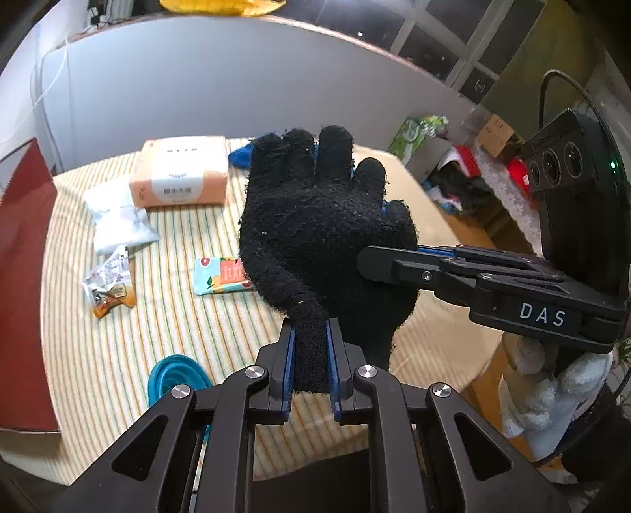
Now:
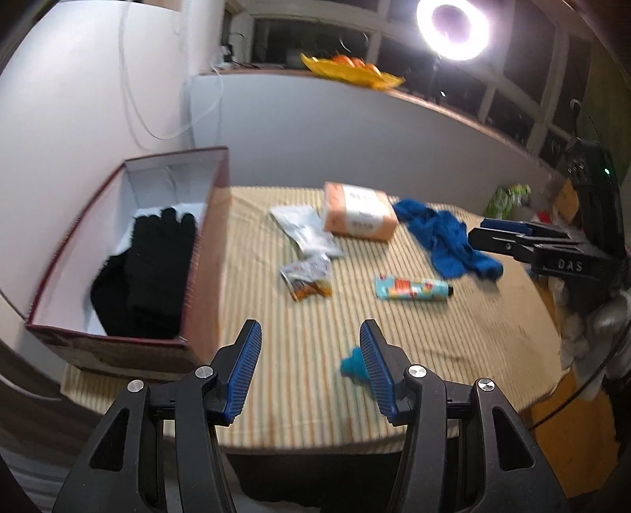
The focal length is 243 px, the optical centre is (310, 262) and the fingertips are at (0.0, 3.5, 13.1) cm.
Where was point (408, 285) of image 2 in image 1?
[241, 267]
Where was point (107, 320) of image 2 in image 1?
out of view
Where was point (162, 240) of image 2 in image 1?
out of view
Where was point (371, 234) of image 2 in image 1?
[195, 199]
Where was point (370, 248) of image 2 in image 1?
[195, 219]
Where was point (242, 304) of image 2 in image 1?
[54, 335]
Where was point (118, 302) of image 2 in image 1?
out of view
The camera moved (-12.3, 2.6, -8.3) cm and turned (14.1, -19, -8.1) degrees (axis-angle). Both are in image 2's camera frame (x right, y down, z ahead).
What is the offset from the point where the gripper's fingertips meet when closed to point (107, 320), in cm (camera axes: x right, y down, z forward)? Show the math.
Match in image 1: out of view, so can't triangulate
Depth by eye: about 19.2 cm
Right of the camera: about -22.4 cm
Down from the camera: about 6.5 cm
From the fingertips = (right, down, depth) - fingertips = (-22.4, 6.5, 19.2) - (0.0, 3.5, 13.1) = (-22.4, 3.0, 6.1) cm
Would the fingertips close on that exact spot? no
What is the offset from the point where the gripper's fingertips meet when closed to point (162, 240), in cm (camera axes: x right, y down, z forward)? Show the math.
Match in image 1: out of view, so can't triangulate
Depth by eye: about 27.7 cm
Right of the camera: about -19.5 cm
Down from the camera: about -2.8 cm
From the fingertips = (right, down, depth) - fingertips = (-19.5, -2.8, 27.7) - (0.0, 3.5, 13.1) = (-19.5, -6.3, 14.6) cm
Would the fingertips close on that exact spot? no
